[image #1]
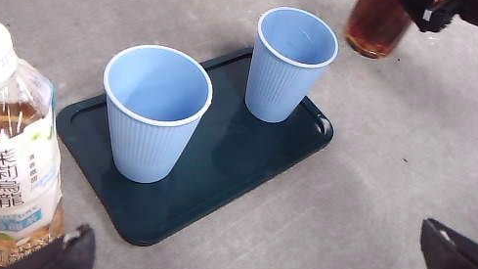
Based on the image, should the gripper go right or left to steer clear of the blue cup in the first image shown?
Right

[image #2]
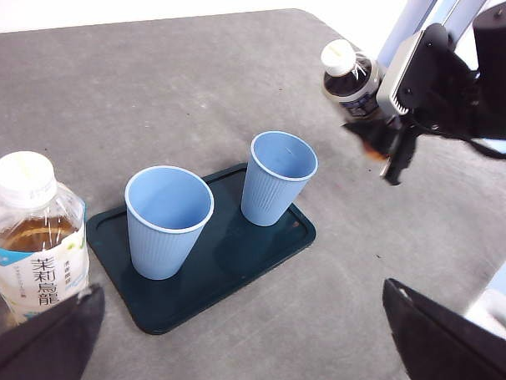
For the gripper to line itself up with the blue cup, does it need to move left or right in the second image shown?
Left

